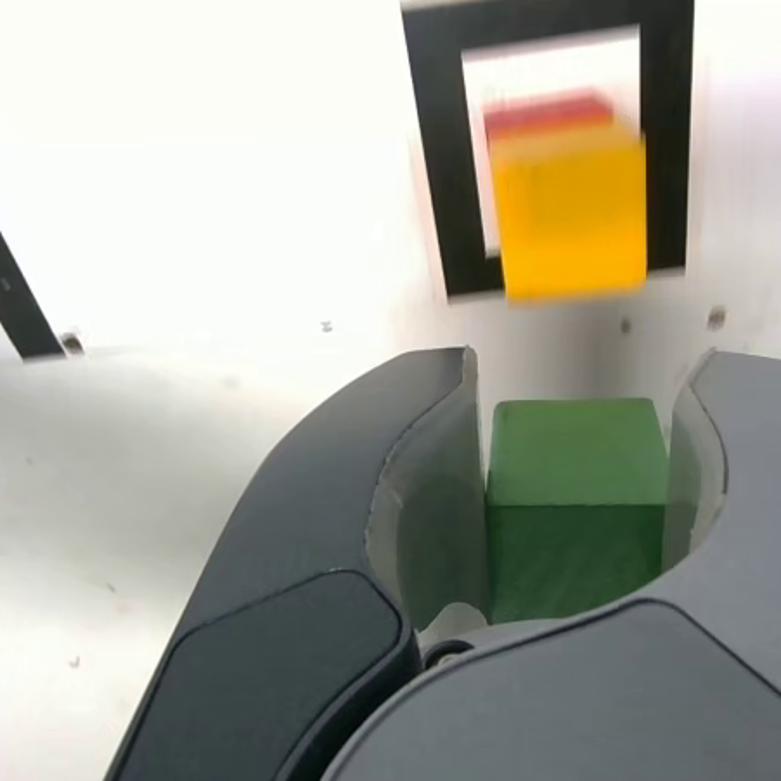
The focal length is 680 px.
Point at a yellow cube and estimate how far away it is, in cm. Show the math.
Location: (572, 217)
Opposite edges: (564, 126), (581, 293)
Size in pixels = √((581 − 564)² + (293 − 126)²) = 168 px
Physical size ≈ 4.9 cm
Distance from the camera = focal length × physical size ÷ size in pixels = 680 × 4.9 ÷ 168 = 19.8 cm
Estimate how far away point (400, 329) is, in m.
0.287
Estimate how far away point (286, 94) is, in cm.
23.8
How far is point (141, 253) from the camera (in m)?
0.268
